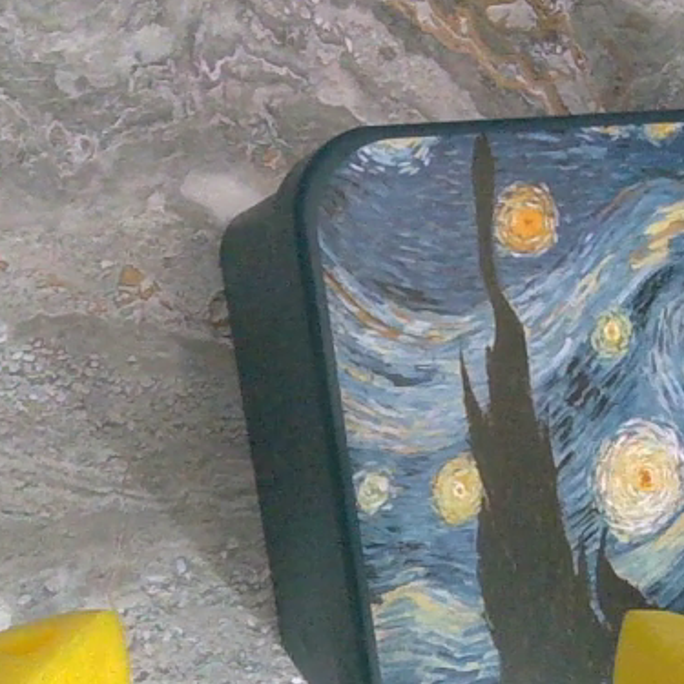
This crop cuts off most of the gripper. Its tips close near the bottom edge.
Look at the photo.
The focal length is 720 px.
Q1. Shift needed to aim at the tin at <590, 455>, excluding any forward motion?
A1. right by 40mm / up by 3mm

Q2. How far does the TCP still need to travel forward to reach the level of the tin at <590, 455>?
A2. 45mm

